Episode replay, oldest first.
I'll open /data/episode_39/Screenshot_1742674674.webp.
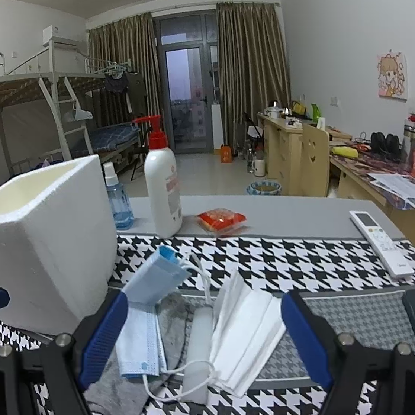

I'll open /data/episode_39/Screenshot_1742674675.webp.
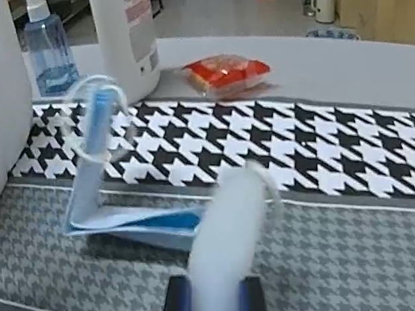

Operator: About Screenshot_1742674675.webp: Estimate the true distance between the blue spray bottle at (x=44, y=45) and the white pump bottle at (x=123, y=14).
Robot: My estimate is 11.8 cm.
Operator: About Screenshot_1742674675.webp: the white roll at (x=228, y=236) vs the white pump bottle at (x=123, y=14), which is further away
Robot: The white pump bottle sits farther back.
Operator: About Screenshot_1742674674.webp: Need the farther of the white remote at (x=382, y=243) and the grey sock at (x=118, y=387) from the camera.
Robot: The white remote sits farther back.
